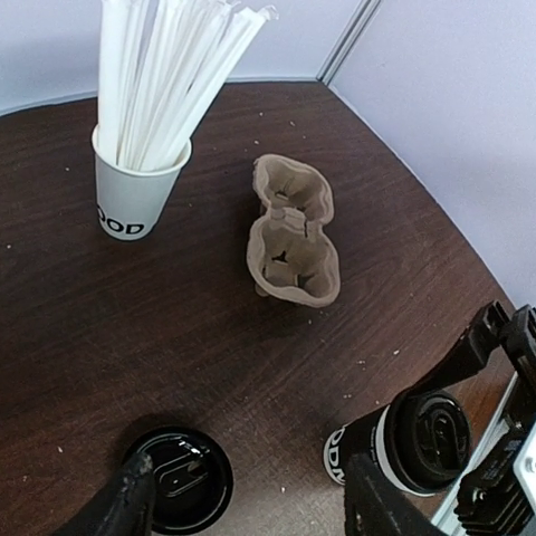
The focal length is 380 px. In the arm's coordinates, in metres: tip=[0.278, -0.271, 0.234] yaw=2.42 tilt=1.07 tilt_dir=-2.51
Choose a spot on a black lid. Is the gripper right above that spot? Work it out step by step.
Black lid: pixel (193, 469)
Spot straight below the gripper: (153, 490)
Offset right in the picture ~ 0.031 m
Offset up in the picture ~ 0.021 m
Picture right, in the arm's axes = (cos(yaw), sin(yaw)) = (cos(2.42), sin(2.42)) = (-0.751, 0.661)
Picture up, in the arm's axes = (-sin(yaw), cos(yaw)) = (-0.661, -0.751)
Move = offset right * picture right + offset up * picture up = 0.031 * (-0.751, 0.661) + 0.021 * (-0.661, -0.751) = (-0.037, 0.005) m
Goal = tip + move = (0.278, -0.271) + (-0.037, 0.005) = (0.241, -0.266) m
Distance to move = sqrt((-0.037)**2 + 0.005**2) = 0.037 m
Lined up (within 0.02 m)? 0.037 >= 0.02, so no
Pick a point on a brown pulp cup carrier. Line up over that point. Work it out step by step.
Brown pulp cup carrier: pixel (293, 259)
Spot straight below the gripper: (153, 490)
Offset right in the picture ~ 0.130 m
Offset up in the picture ~ 0.256 m
Picture right, in the arm's axes = (cos(yaw), sin(yaw)) = (cos(2.42), sin(2.42)) = (-0.751, 0.661)
Picture up, in the arm's axes = (-sin(yaw), cos(yaw)) = (-0.661, -0.751)
Move = offset right * picture right + offset up * picture up = 0.130 * (-0.751, 0.661) + 0.256 * (-0.661, -0.751) = (-0.267, -0.106) m
Goal = tip + move = (0.278, -0.271) + (-0.267, -0.106) = (0.011, -0.377) m
Distance to move = sqrt((-0.267)**2 + (-0.106)**2) = 0.287 m
Lined up before the move (within 0.02 m)? 0.287 >= 0.02, so no
